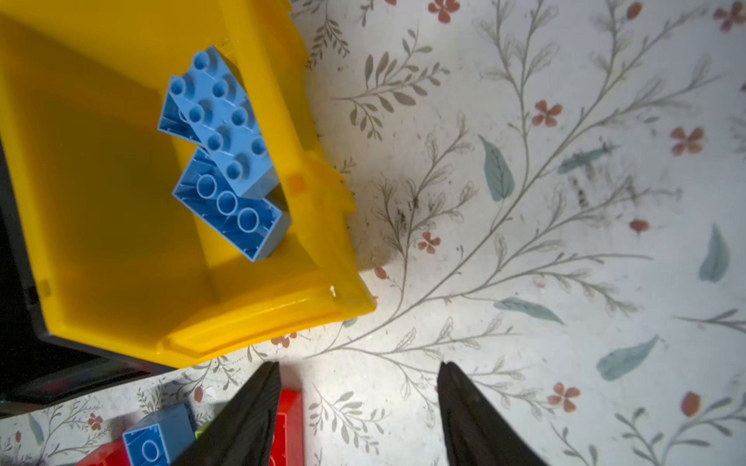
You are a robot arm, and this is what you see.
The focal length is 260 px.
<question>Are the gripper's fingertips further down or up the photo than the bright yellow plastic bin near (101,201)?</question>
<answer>down</answer>
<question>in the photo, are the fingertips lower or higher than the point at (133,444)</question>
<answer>higher</answer>
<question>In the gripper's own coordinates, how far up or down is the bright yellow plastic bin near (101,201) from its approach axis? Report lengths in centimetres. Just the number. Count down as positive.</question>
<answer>-4.2</answer>
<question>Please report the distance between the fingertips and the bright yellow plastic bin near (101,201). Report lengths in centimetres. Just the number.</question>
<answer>14.7</answer>
